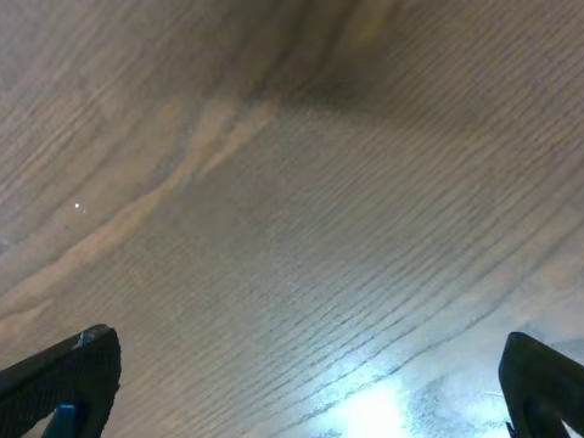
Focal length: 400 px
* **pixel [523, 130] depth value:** 20.8 cm
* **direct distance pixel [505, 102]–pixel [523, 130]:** 1.8 cm
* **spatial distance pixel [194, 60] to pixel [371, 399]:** 23.5 cm
